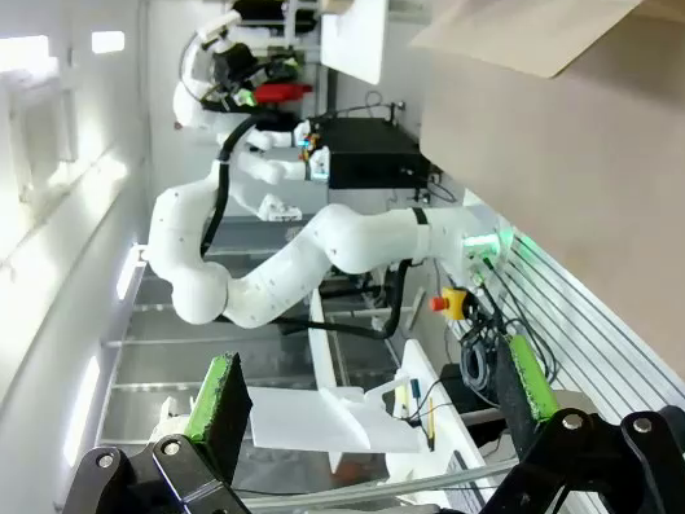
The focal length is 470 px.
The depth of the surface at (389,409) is 1.41 meters.
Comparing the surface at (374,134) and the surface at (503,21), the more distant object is the surface at (374,134).
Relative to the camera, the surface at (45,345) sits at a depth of 2.59 meters.
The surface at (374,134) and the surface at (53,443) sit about 3.06 meters from each other.
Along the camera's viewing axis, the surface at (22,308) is 2.36 meters out.
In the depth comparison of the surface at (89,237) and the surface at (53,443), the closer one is the surface at (53,443).
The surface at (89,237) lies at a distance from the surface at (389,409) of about 3.04 meters.
